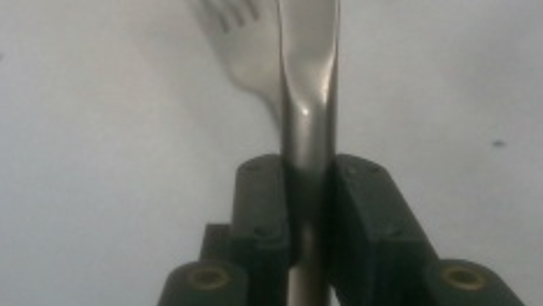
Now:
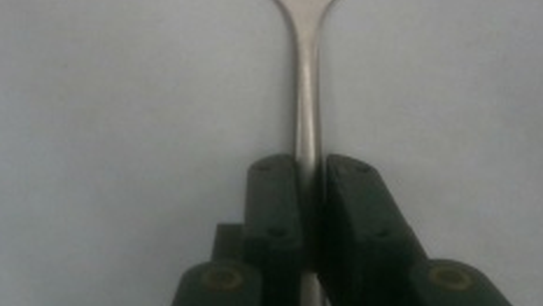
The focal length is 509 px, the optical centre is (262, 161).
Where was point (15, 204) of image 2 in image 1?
[121, 224]
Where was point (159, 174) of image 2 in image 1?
[207, 192]
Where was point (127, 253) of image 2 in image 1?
[191, 246]
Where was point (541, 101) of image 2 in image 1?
[431, 112]
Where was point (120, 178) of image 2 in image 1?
[183, 198]
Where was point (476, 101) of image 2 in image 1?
[391, 119]
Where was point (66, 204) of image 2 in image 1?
[152, 219]
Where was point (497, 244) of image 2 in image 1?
[428, 203]
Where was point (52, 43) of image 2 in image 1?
[140, 127]
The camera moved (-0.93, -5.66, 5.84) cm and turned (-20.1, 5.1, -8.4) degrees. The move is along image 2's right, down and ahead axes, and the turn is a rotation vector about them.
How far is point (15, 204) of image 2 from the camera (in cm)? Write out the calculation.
In image 1: (121, 224)
Lens distortion: small
With the camera's turn undone = (121, 224) rotated by (20.1, -5.1, 8.4) degrees = (72, 16)
Parallax in y = 16 - 204 = -188 px
Pixels from centre = 16 - 161 = -145 px
Depth = (focal length * move down - pixels from centre * move ahead) / parallax = (509 * (-5.66) - (-145) * 5.84) / (-188) = (-2880.94 - (-846.8)) / (-188) = -2034.14 / (-188) = 10.8 cm
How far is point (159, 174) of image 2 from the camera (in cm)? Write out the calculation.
In image 1: (207, 192)
Lens distortion: small
With the camera's turn undone = (207, 192) rotated by (20.1, -5.1, 8.4) degrees = (166, -4)
Parallax in y = -4 - 174 = -178 px
Pixels from centre = -4 - 161 = -165 px
Depth = (focal length * move down - pixels from centre * move ahead) / parallax = (509 * (-5.66) - (-165) * 5.84) / (-178) = (-2880.94 - (-963.6)) / (-178) = -1917.34 / (-178) = 10.8 cm
